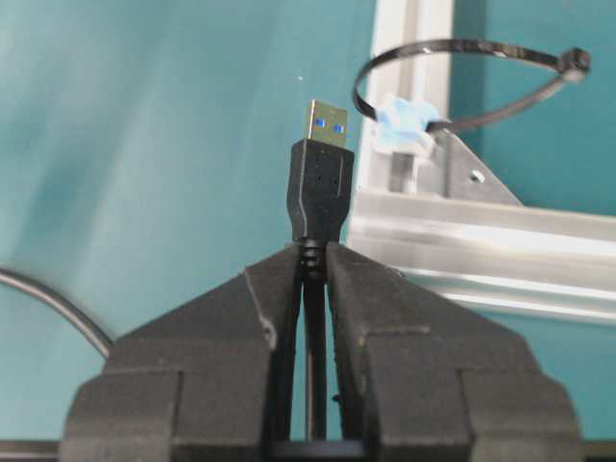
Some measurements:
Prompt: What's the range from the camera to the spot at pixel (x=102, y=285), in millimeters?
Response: 233 mm.

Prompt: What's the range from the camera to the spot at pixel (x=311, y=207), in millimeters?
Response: 147 mm.

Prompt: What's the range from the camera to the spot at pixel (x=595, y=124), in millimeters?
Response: 266 mm.

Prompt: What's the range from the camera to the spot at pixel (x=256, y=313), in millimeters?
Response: 103 mm.

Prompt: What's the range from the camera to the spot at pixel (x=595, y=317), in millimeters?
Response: 224 mm.

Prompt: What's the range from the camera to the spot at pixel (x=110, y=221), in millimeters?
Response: 244 mm.

